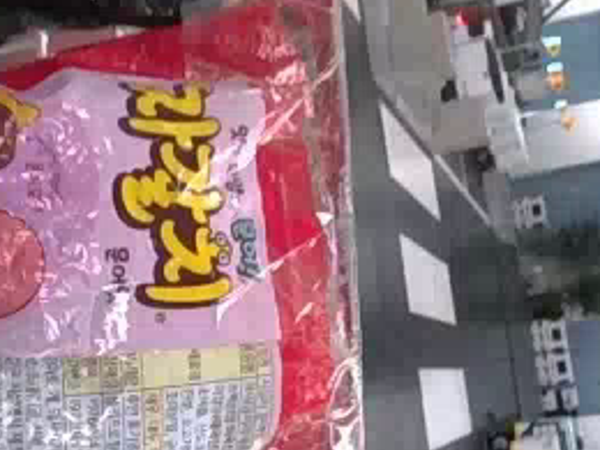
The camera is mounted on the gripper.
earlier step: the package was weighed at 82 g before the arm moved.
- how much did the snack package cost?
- i can't tell the price from this photo.
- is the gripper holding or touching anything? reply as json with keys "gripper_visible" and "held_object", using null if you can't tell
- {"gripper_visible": false, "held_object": null}
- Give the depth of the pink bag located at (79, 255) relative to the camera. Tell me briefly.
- Approximately 22 centimeters.
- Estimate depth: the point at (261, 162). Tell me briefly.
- 25 centimeters.
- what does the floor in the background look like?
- dark with white rectangular patches
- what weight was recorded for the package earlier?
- 82 g
